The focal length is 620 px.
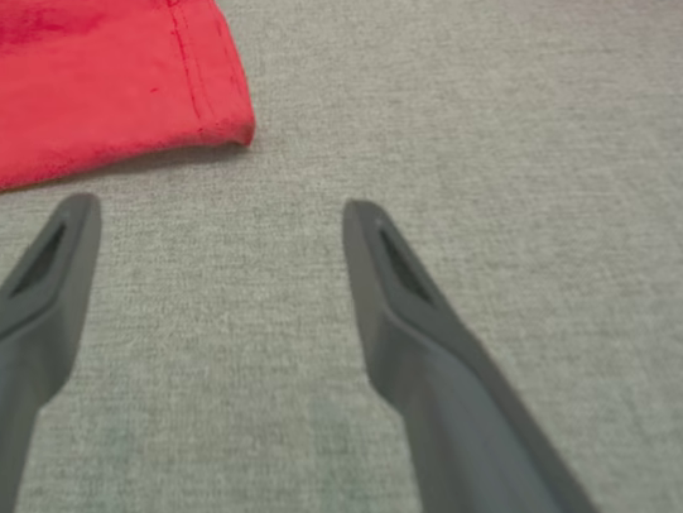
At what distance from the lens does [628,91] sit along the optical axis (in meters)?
0.222

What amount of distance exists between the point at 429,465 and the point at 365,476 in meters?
0.066

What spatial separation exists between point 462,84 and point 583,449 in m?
0.125

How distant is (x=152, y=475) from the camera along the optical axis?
0.446 feet

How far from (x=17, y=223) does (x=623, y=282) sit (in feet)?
0.554

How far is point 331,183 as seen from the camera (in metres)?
0.188

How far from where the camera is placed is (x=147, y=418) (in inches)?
5.62

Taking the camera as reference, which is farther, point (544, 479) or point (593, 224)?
point (593, 224)

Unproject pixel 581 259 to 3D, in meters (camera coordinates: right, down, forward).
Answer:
(0.062, 0.000, 0.178)

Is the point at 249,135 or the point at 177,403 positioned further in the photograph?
the point at 249,135

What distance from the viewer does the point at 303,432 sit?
14.5 cm

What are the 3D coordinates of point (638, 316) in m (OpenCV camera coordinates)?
(0.072, 0.014, 0.168)

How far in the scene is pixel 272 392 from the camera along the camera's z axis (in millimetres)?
149

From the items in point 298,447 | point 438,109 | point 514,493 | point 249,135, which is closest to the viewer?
point 514,493

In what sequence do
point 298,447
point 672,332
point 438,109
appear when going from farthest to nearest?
point 438,109 → point 672,332 → point 298,447

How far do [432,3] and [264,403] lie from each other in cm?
18.6

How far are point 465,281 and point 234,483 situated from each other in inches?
3.05

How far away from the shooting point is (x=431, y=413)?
0.263 feet

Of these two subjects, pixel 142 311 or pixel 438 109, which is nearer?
pixel 142 311

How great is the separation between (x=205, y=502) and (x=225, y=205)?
0.268 ft

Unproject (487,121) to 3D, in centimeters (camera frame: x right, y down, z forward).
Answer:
(4.7, -4.4, 20.9)

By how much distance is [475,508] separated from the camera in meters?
0.070

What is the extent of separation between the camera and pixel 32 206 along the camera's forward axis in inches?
6.93
